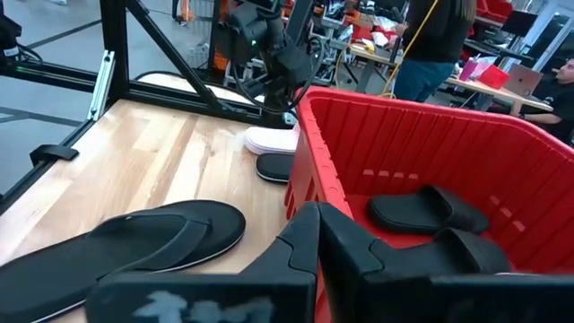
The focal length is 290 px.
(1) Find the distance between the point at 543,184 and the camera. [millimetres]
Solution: 464
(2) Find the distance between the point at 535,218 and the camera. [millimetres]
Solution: 472
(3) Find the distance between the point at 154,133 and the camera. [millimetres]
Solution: 591
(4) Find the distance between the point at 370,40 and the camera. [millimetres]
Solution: 2357
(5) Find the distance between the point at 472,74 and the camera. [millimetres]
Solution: 2216
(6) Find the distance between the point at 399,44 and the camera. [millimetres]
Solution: 2317
